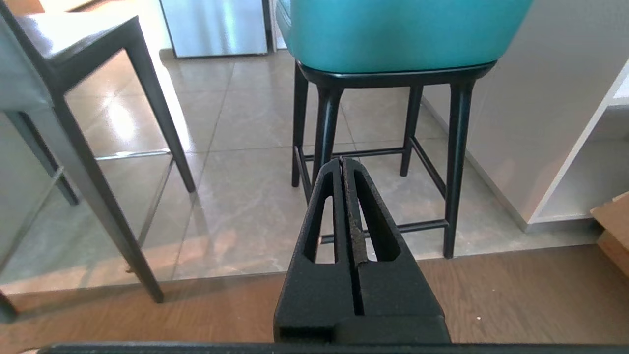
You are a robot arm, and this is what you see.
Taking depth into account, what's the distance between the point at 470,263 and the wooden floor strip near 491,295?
100 millimetres
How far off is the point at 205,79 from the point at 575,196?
1845 millimetres
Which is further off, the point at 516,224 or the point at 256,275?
The point at 516,224
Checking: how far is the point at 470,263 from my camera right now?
889 millimetres
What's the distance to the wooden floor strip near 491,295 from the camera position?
812 millimetres
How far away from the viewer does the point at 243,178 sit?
1187 millimetres
